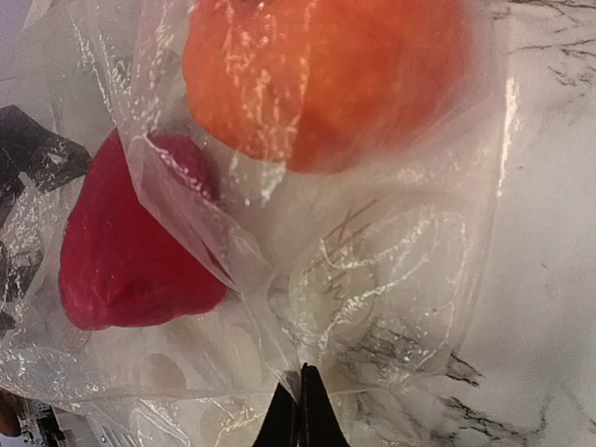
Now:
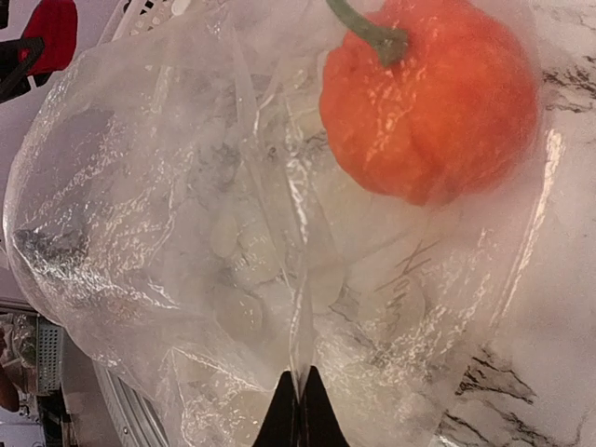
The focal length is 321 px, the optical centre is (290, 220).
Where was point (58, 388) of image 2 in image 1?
[48, 408]
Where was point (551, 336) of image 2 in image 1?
[492, 301]
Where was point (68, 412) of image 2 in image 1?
[61, 429]
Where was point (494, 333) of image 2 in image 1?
[416, 303]
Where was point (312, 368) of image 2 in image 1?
on the gripper
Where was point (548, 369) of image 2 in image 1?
[493, 342]
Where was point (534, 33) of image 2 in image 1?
out of view
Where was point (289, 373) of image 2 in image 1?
on the gripper
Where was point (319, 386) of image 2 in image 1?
on the gripper
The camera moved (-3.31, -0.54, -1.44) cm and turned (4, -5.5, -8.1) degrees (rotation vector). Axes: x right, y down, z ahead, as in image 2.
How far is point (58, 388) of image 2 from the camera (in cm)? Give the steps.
Same point in image 1: (48, 408)
Lens distortion: too large to triangulate
Estimated depth ≈ 75.4 cm
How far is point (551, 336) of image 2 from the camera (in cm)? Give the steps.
Same point in image 1: (492, 301)
Lens distortion: too large to triangulate
Estimated depth ≈ 8.0 cm
